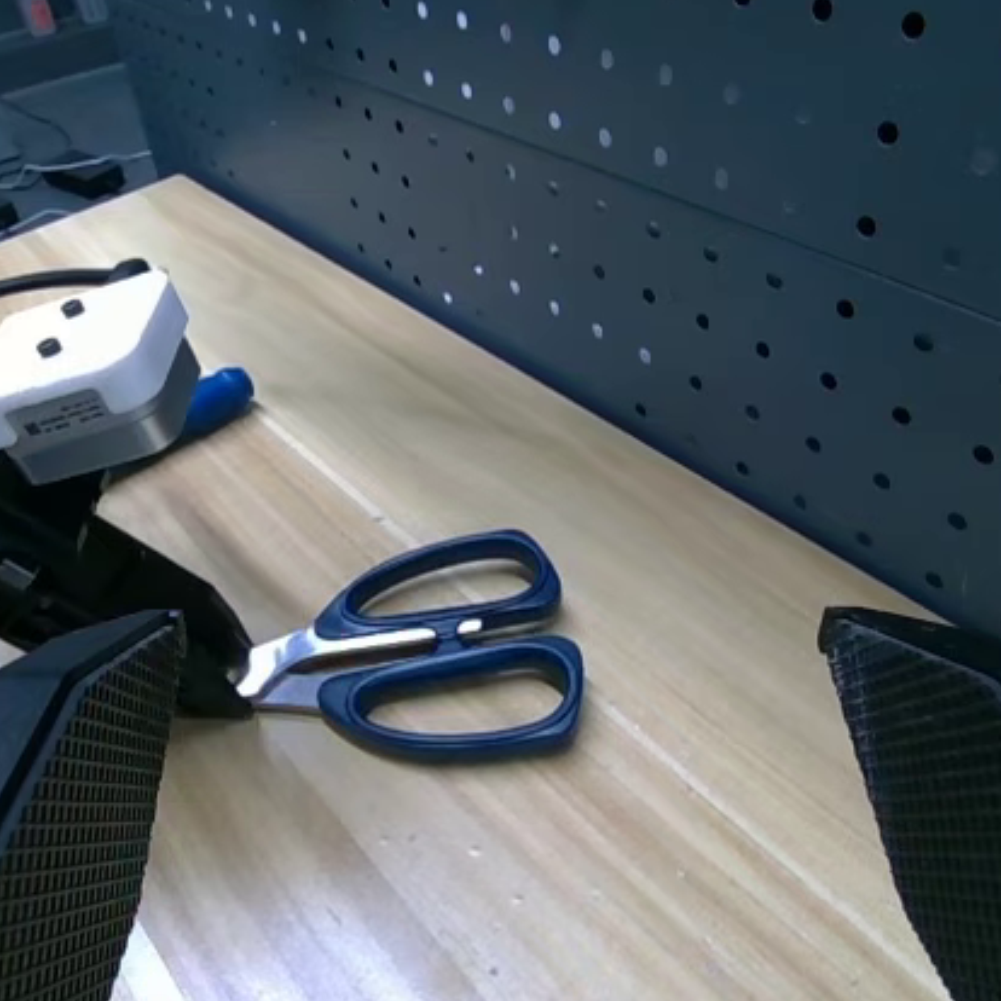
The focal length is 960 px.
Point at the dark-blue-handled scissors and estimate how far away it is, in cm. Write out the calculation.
Pixel: (458, 646)
Edge pixels: (244, 697), (550, 636)
Apparent size = √((550 − 244)² + (697 − 636)²) = 312 px
Actual size ≈ 9.6 cm
Distance = focal length × actual size / apparent size = 960 × 9.6 / 312 = 29.5 cm
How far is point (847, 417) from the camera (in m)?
0.285
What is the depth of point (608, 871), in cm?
24.7
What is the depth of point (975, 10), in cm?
20.1
